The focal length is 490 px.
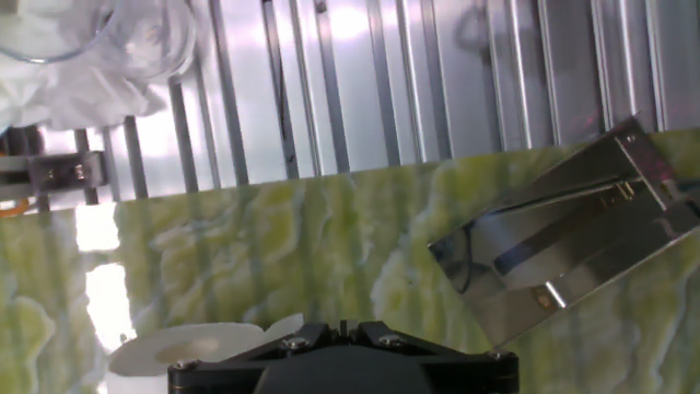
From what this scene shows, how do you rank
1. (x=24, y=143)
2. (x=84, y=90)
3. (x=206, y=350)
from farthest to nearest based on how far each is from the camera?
(x=24, y=143) → (x=84, y=90) → (x=206, y=350)

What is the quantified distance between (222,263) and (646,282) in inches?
12.81

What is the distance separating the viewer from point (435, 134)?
0.379m

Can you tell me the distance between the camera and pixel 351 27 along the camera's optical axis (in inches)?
14.86

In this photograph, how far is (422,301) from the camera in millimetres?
383

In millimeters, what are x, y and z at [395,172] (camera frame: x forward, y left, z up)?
(379, -32, 15)

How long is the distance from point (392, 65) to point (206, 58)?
0.469 feet

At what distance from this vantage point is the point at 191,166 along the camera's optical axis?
38.5 cm

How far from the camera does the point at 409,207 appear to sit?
0.380m

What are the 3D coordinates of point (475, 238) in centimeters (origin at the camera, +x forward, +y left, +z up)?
(37.6, -9.3, -3.5)

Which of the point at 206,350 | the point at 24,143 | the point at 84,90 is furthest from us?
the point at 24,143

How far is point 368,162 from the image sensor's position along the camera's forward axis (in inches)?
15.01

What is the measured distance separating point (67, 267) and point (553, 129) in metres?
0.392

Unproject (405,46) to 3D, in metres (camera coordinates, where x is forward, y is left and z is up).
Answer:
(0.377, -0.040, 0.111)

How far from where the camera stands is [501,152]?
0.376 meters

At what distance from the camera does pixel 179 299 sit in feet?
1.276

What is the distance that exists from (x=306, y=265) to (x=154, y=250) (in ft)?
0.393

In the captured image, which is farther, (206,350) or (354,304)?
(354,304)

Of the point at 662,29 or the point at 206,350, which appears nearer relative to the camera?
the point at 206,350

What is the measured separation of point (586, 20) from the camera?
37.2 centimetres

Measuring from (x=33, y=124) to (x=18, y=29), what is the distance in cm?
7.6

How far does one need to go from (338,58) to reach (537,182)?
178 mm

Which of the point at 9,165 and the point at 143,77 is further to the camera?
the point at 143,77
